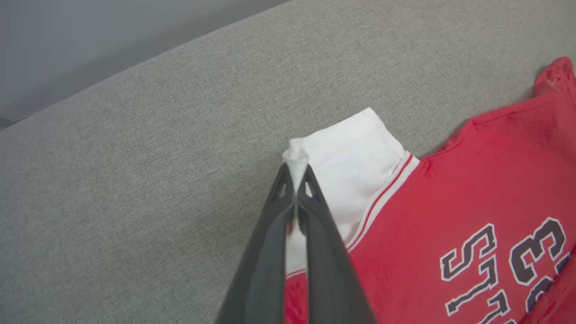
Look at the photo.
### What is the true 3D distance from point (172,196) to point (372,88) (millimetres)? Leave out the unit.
206

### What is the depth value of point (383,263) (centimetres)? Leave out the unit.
18.0

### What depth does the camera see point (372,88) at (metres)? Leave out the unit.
0.216

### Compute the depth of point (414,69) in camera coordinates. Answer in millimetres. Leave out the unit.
226

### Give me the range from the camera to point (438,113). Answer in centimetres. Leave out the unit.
21.7

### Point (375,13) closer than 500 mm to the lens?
Yes.

